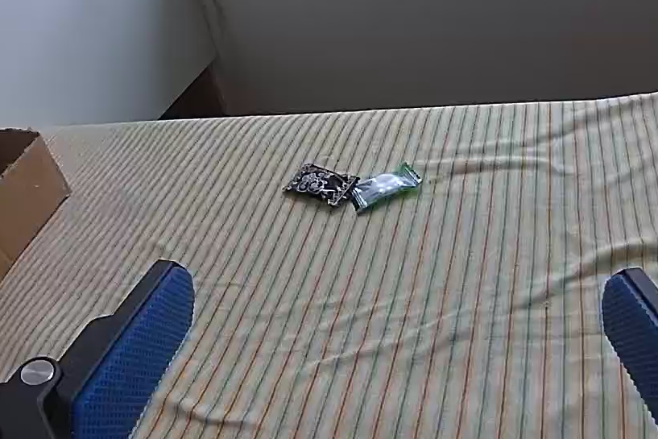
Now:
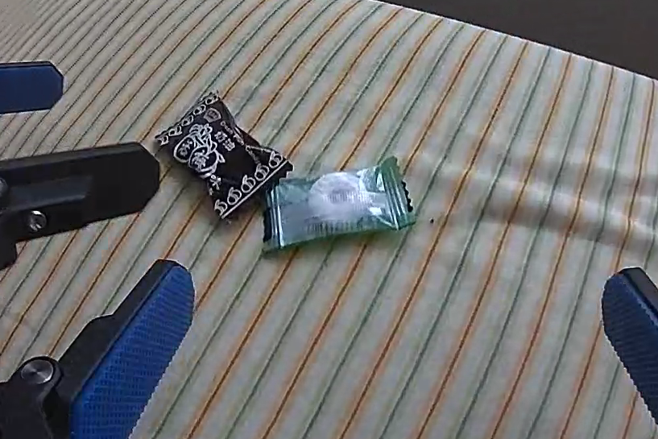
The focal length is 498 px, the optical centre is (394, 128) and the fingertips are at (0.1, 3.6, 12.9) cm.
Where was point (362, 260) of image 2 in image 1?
[403, 203]
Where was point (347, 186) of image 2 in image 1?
[388, 177]
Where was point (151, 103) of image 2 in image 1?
[272, 177]
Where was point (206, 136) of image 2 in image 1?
[313, 177]
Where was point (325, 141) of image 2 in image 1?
[371, 167]
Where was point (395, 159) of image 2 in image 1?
[406, 163]
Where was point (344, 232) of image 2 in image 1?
[392, 194]
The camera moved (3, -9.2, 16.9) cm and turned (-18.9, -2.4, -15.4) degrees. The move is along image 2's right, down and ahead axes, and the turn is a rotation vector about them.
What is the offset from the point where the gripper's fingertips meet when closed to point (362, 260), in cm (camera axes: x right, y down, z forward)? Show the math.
Same point in image 1: (403, 203)
Lens distortion: small
With the camera's turn undone = (403, 203) rotated by (18.9, 2.4, 15.4) degrees = (426, 42)
Shift in y = 42 − 260 = -218 px
Pixels from centre = 42 − 128 = -86 px
Depth = (focal length × move down − pixels from centre × move ahead) ÷ shift = (498 × (-9.2) − (-86) × 16.9) ÷ (-218) = (-4581.6 − (-1453.4)) ÷ (-218) = -3128.2 ÷ (-218) = 14.3 cm
Right of the camera = (x − centre x) × depth ÷ focal length = (362 − 394) × 14.3 ÷ 498 = -0.9 cm
Down from the camera = (y − centre y) × depth ÷ focal length = (260 − 128) × 14.3 ÷ 498 = 3.8 cm
From the fingertips = (right, down, depth) − fingertips = (-0.9, 3.8, 14.3) − (0.1, 3.6, 12.9) = (-1.0, 0.2, 1.4) cm
Between the fingers? maybe
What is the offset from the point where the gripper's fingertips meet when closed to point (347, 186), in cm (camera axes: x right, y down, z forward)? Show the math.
Same point in image 1: (388, 177)
Lens distortion: small
With the camera's turn undone = (388, 177) rotated by (18.9, 2.4, 15.4) degrees = (418, 12)
Shift in y = 12 − 186 = -174 px
Pixels from centre = 12 − 128 = -116 px
Depth = (focal length × move down − pixels from centre × move ahead) ÷ shift = (498 × (-9.2) − (-116) × 16.9) ÷ (-174) = (-4581.6 − (-1960.4)) ÷ (-174) = -2621.2 ÷ (-174) = 15.1 cm
Right of the camera = (x − centre x) × depth ÷ focal length = (347 − 394) × 15.1 ÷ 498 = -1.4 cm
Down from the camera = (y − centre y) × depth ÷ focal length = (186 − 128) × 15.1 ÷ 498 = 1.8 cm
From the fingertips = (right, down, depth) − fingertips = (-1.4, 1.8, 15.1) − (0.1, 3.6, 12.9) = (-1.5, -1.8, 2.2) cm
Between the fingers? no
